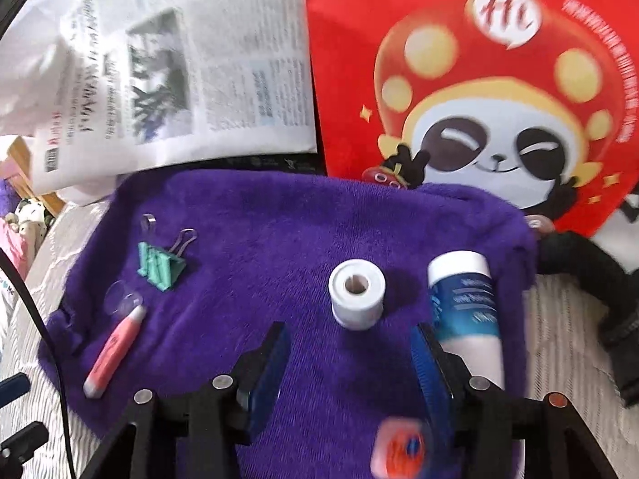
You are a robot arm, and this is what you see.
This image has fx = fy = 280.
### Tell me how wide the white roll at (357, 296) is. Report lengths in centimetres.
2.7 cm

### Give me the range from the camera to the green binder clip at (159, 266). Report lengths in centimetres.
16.8 cm

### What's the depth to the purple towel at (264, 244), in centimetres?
19.0 cm

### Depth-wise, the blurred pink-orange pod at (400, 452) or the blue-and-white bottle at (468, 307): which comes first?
the blurred pink-orange pod

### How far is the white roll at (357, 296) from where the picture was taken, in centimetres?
13.8 cm

